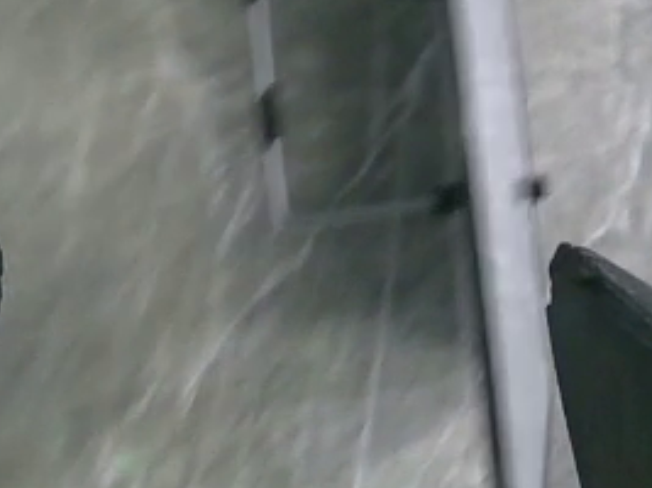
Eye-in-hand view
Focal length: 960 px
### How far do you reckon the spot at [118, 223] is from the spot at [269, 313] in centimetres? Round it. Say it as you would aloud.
nine centimetres

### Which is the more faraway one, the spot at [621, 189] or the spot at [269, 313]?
the spot at [621, 189]

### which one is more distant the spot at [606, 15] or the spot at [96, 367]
the spot at [606, 15]

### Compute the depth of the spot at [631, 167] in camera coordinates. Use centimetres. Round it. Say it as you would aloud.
sixty-six centimetres

